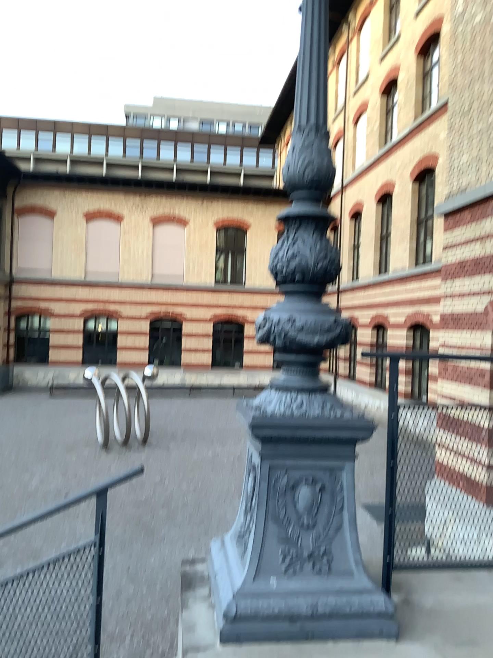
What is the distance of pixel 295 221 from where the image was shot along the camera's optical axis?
2.14 m

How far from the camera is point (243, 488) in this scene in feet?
7.24

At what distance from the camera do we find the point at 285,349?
2.07 m

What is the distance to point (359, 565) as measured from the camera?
2.27 m

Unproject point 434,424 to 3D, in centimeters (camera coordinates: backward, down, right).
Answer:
(-227, 42, 78)

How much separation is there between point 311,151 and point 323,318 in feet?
2.21

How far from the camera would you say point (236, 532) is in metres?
2.16

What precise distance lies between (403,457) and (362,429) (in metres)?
0.36

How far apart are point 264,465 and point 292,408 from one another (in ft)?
0.83

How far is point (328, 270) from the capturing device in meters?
2.11

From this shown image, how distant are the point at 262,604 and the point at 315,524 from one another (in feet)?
1.08

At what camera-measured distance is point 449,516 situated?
7.46 ft

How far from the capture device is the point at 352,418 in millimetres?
1999

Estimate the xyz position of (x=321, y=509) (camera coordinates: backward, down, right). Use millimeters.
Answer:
(-2008, 688, 278)

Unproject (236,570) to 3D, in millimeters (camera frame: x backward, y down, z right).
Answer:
(-1990, 907, -34)

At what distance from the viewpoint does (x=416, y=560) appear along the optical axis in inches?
89.8
